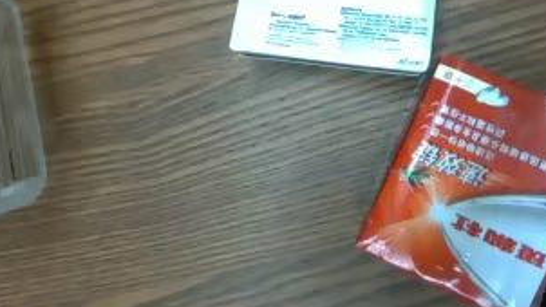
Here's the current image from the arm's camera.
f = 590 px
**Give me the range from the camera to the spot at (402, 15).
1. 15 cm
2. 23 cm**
2. 23 cm

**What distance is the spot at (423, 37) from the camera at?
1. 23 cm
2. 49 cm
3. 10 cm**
1. 23 cm

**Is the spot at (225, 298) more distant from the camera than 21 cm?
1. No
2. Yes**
2. Yes

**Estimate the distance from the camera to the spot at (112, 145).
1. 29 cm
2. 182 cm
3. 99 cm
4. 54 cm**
1. 29 cm

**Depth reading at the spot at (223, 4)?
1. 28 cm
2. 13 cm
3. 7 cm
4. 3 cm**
1. 28 cm

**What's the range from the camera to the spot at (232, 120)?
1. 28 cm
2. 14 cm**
1. 28 cm

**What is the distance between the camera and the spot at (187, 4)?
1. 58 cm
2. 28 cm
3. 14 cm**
2. 28 cm

